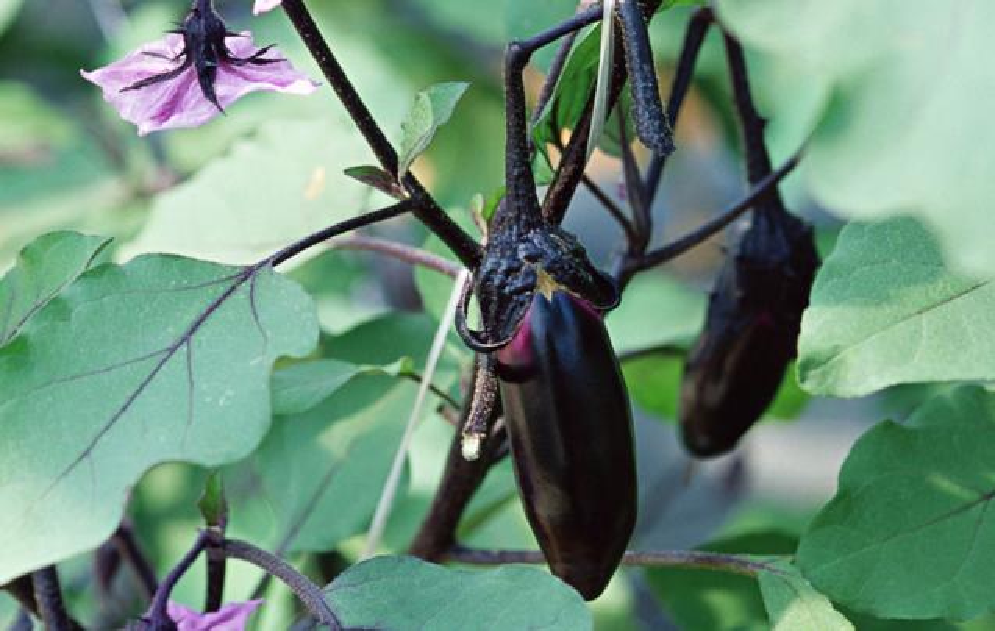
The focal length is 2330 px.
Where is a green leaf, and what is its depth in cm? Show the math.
Pixel: (263, 194)
Endpoints: (122, 250), (366, 153)
Span in pixels = sqrt((366 - 122)^2 + (250 - 153)^2) = 263 px
Actual span: about 10.9 cm
Depth = focal length * actual span / span in pixels = 2330 * 10.9 / 263 = 96.6 cm
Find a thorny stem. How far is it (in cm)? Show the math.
Pixel: (627, 559)
Endpoints: (449, 553), (780, 572)
Span in pixels = sqrt((780 - 449)^2 + (572 - 553)^2) = 332 px
Actual span: about 12.0 cm
Depth = focal length * actual span / span in pixels = 2330 * 12.0 / 332 = 84.2 cm
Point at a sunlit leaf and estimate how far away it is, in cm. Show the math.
Pixel: (427, 119)
Endpoints: (399, 175), (453, 81)
Span in pixels = sqrt((453 - 399)^2 + (175 - 81)^2) = 108 px
Actual span: about 3.5 cm
Depth = focal length * actual span / span in pixels = 2330 * 3.5 / 108 = 75.5 cm
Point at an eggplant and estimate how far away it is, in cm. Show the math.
Pixel: (572, 439)
Endpoints: (550, 292), (591, 598)
Span in pixels = sqrt((591 - 550)^2 + (598 - 292)^2) = 309 px
Actual span: about 9.5 cm
Depth = focal length * actual span / span in pixels = 2330 * 9.5 / 309 = 71.6 cm
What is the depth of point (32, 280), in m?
0.80
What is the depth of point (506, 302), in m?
0.72
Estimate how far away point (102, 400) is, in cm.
72.3
